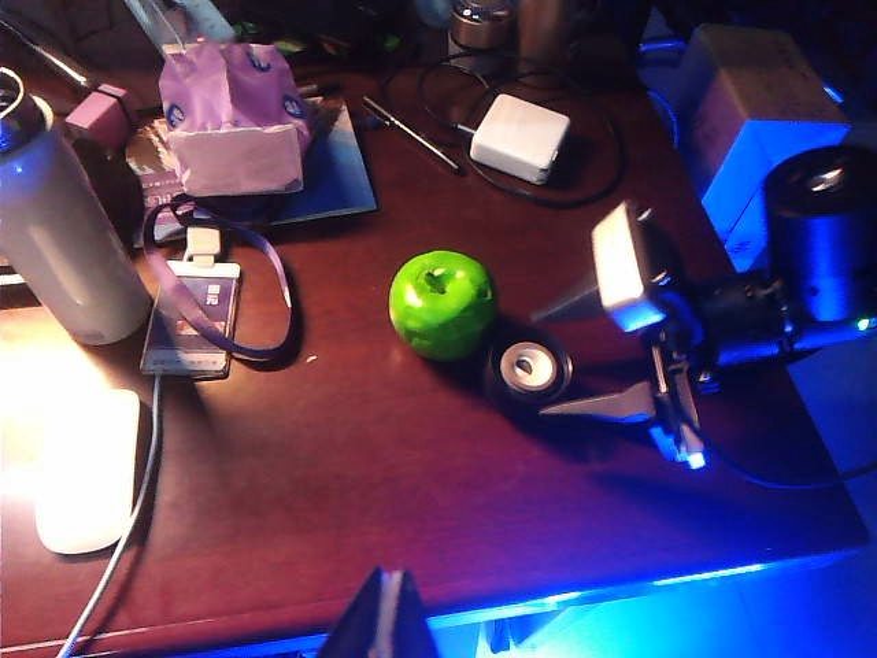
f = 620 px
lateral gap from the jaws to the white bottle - 0.233 m left.
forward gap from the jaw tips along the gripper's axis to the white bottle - 0.295 m.
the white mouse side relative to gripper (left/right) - Left.
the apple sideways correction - 0.001 m right.
